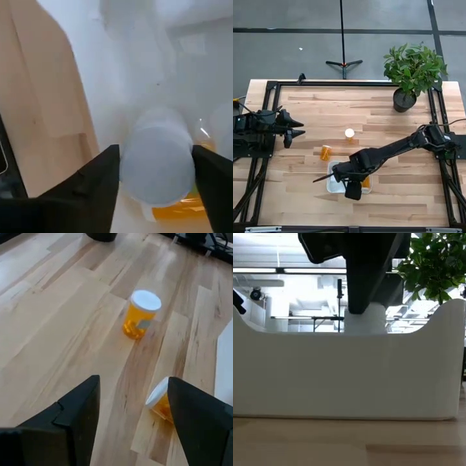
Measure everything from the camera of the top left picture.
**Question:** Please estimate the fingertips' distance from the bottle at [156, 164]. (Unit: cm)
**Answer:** 1.2 cm

